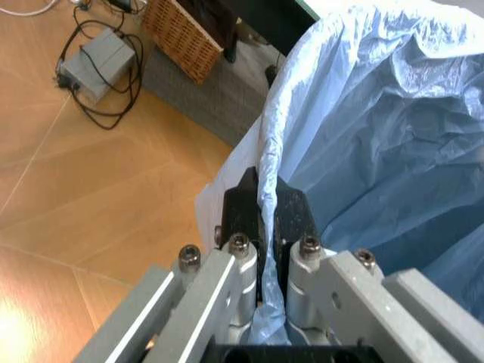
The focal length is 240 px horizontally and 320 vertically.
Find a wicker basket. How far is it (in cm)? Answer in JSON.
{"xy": [175, 32], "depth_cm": 91.5}
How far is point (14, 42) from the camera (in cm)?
80.9
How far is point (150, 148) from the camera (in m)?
0.932
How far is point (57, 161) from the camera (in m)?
0.749
